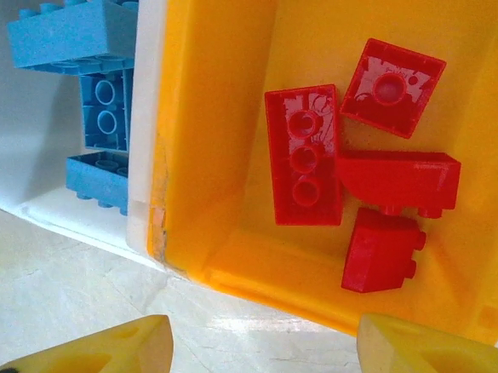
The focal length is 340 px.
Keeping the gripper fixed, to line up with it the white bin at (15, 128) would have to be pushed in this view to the right.
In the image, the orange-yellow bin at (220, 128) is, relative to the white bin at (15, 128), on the right.
